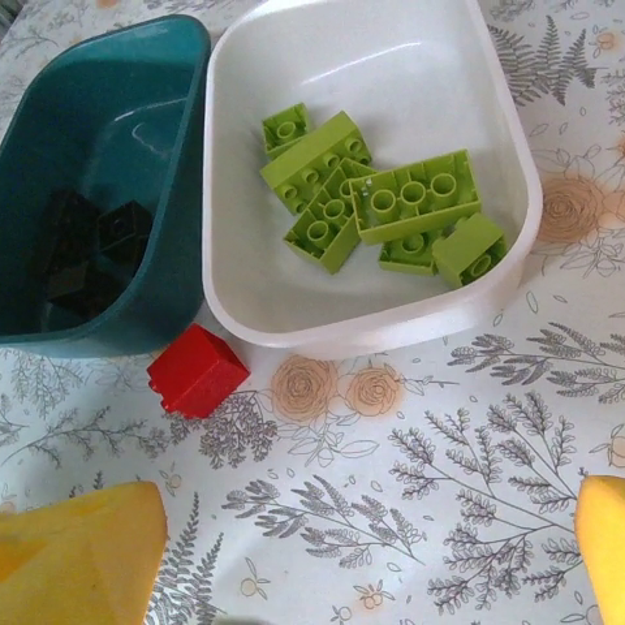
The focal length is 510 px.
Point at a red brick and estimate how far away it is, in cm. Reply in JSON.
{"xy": [197, 370], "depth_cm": 27.3}
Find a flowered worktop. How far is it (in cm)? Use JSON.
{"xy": [491, 430], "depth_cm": 24.4}
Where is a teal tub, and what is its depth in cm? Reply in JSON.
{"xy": [16, 319], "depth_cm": 35.0}
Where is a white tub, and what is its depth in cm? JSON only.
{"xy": [387, 65], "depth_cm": 35.3}
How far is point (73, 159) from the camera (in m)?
0.406
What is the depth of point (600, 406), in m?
0.233
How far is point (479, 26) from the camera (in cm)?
25.7
